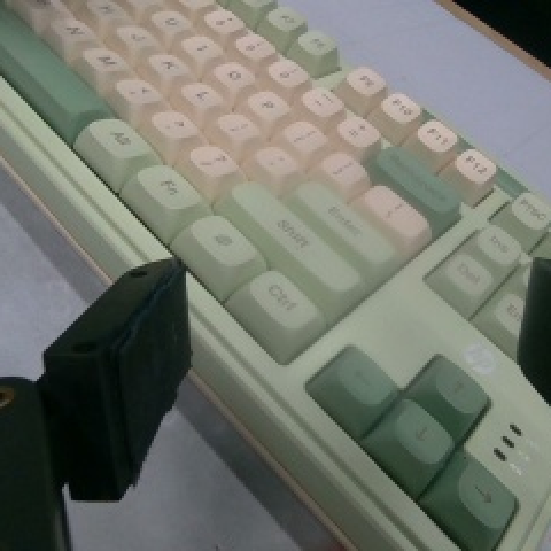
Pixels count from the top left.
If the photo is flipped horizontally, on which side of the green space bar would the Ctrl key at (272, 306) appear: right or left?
left

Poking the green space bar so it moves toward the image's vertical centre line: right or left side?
left

